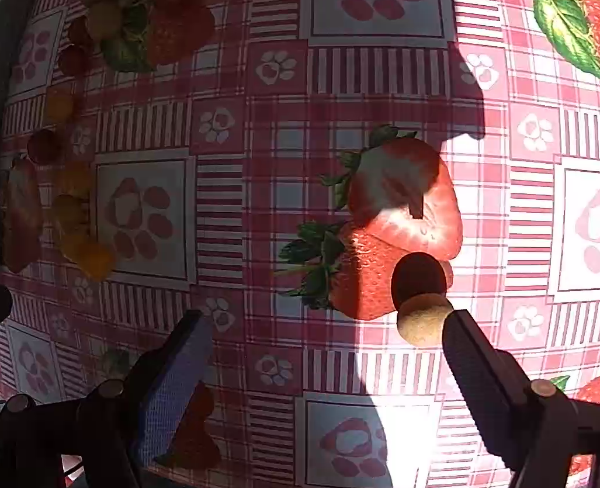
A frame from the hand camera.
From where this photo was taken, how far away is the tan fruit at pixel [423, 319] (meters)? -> Around 0.139 m.
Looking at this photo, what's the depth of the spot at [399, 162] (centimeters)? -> Roughly 15.1 cm.
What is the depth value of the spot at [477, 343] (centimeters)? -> The spot at [477, 343] sits about 8.6 cm away.
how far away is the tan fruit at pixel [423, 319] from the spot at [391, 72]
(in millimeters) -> I get 110 mm.
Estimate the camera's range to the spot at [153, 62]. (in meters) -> Around 0.168 m.
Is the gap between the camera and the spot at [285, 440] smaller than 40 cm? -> yes
